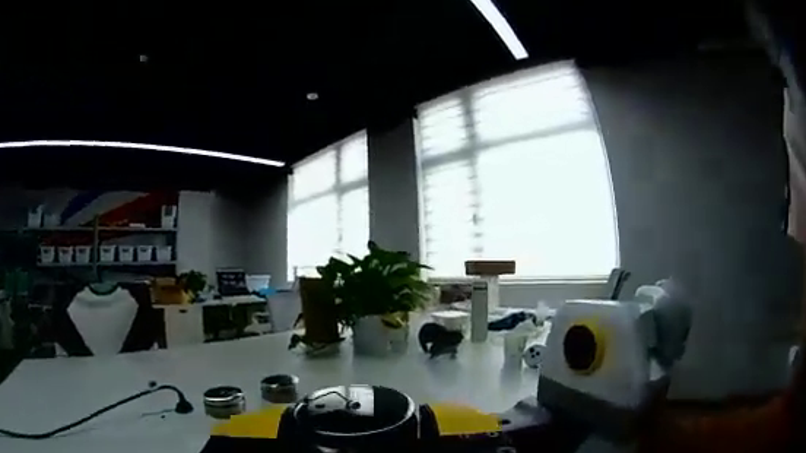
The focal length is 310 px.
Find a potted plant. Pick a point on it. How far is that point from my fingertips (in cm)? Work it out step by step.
Where the fingertips would meet: pixel (353, 390), depth ≈ 12.4 cm
Potted plant: pixel (377, 288), depth ≈ 96.4 cm
Ahead = object depth − fingertip depth = 96.4 − 12.4 = 84.0 cm
Right of the fingertips ≈ 5.8 cm
Down from the fingertips ≈ 0.2 cm
Distance = √(ahead² + right² + down²) = √(84.0² + 5.8² + 0.2²) = 84.2 cm
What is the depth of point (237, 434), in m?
0.08
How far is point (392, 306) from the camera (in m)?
0.98
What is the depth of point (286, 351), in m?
1.02
